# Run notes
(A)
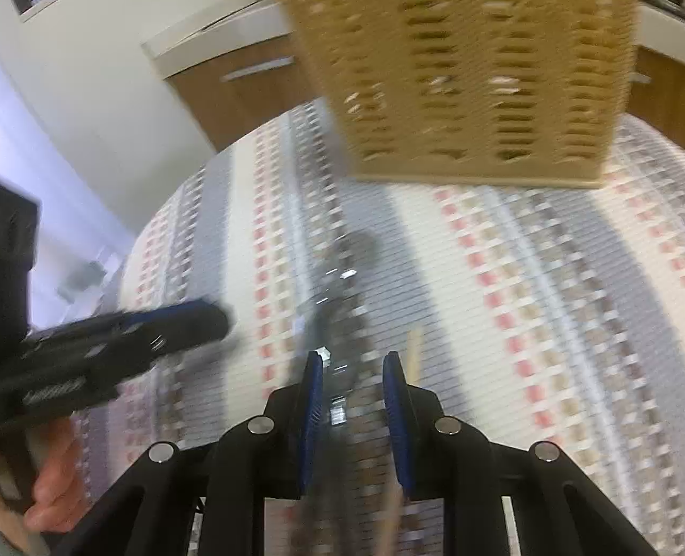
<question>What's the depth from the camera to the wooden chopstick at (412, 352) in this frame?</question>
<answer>Approx. 15.2 centimeters.</answer>
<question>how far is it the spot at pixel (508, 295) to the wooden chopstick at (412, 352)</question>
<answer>Approx. 5.6 centimeters.</answer>
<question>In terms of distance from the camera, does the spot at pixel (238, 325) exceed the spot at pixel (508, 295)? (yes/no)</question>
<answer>Yes.</answer>
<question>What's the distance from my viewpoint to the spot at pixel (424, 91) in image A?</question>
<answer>Approx. 14.9 centimeters.</answer>
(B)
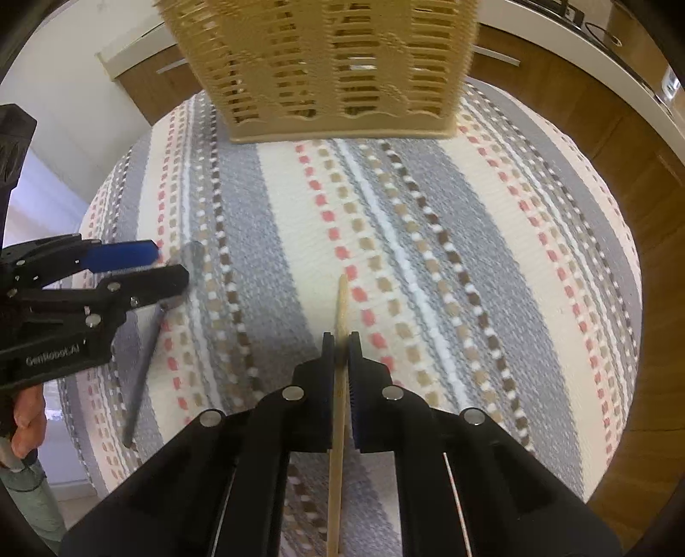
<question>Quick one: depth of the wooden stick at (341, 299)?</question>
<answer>Approx. 13.5 centimeters.</answer>
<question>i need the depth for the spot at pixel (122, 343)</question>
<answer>Approx. 14.4 centimeters.</answer>
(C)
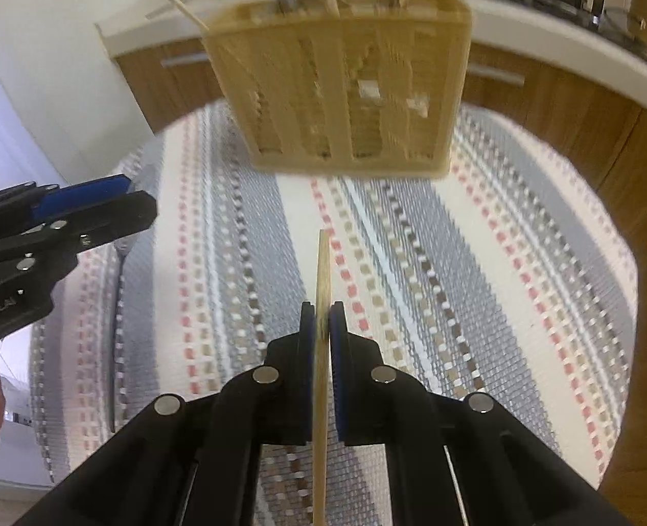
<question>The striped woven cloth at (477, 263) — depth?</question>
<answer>Approx. 21.1 centimeters.</answer>
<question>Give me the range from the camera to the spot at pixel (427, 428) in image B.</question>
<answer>Approx. 6.2 centimeters.</answer>
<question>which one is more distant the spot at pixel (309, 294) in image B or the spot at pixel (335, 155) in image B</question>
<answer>The spot at pixel (335, 155) in image B.</answer>
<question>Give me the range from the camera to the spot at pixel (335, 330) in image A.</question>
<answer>Approx. 17.1 centimeters.</answer>
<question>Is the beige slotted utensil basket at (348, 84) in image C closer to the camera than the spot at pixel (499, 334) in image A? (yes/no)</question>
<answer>No.</answer>
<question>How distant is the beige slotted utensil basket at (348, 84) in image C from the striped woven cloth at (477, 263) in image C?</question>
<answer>Approx. 15.5 centimeters.</answer>
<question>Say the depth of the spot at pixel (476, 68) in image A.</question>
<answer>Approx. 12.6 centimeters.</answer>
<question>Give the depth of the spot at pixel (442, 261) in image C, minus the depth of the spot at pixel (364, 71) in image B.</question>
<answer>9.7 centimeters.</answer>
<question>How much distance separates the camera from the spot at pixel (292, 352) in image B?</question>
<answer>Approx. 13.1 centimeters.</answer>
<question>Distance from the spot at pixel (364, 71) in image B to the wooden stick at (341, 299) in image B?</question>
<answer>Approx. 13.4 centimeters.</answer>
